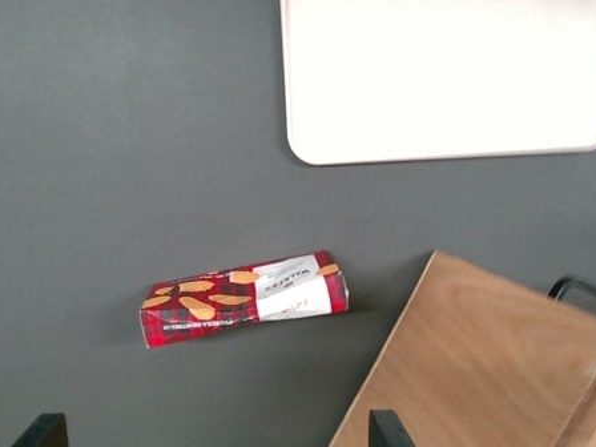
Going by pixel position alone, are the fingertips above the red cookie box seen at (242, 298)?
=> No.
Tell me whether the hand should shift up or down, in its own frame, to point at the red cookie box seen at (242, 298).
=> Shift down.
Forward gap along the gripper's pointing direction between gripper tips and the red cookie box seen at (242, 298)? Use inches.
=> 14.8in along the approach axis.
